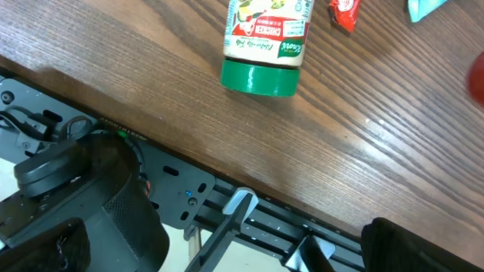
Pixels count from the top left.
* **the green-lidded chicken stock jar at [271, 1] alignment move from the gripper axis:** 1.2 in right and 2.5 in up.
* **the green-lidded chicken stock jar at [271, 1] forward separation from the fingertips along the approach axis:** 6.2 in.
